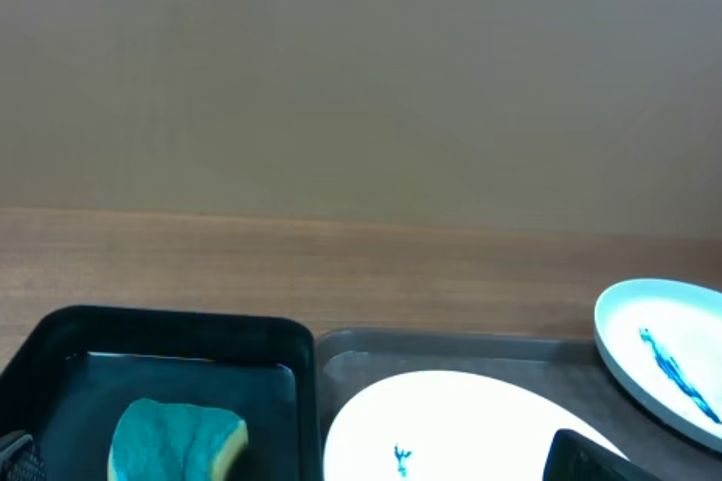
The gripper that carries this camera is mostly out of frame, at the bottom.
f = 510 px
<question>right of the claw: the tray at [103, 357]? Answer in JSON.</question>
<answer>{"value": false}</answer>
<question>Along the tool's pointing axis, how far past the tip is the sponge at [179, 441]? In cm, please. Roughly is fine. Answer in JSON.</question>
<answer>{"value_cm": 13}</answer>
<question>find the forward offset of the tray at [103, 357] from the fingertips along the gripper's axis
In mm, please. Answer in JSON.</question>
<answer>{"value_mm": 230}</answer>
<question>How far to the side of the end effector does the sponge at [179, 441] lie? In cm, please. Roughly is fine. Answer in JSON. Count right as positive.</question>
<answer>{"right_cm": -6}</answer>
